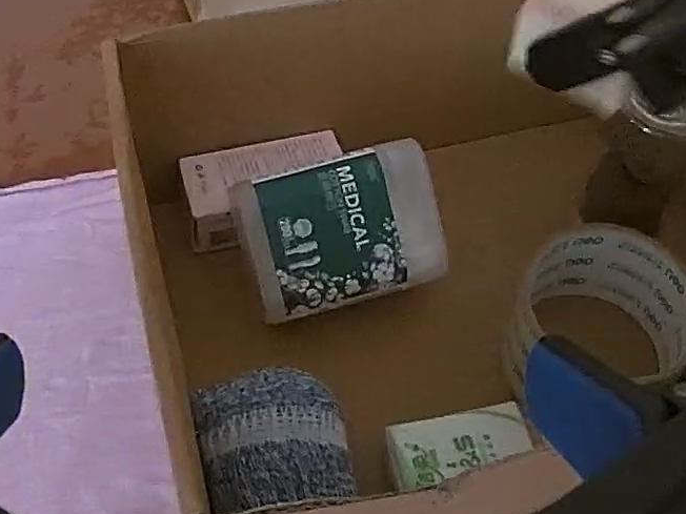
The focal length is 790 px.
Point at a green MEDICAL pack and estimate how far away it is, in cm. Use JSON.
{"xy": [338, 234], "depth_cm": 31.6}
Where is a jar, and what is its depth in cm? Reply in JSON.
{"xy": [653, 150], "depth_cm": 30.6}
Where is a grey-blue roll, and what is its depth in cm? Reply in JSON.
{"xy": [275, 439], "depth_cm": 25.5}
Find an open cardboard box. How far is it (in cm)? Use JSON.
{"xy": [148, 250], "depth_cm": 25.6}
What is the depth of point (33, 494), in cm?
28.0
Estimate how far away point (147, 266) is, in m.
0.240
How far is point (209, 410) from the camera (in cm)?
26.5
